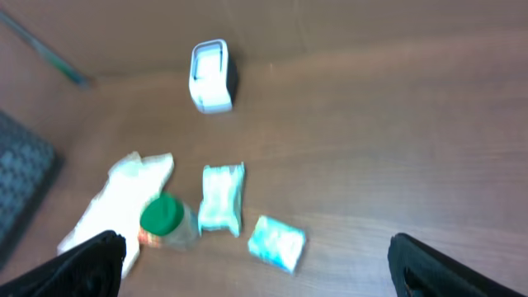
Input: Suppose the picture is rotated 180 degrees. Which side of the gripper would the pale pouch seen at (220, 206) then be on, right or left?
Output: right
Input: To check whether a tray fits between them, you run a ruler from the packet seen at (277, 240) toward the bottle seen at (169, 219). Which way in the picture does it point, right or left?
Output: left
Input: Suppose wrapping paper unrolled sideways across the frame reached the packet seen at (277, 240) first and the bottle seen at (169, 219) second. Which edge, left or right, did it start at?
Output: right
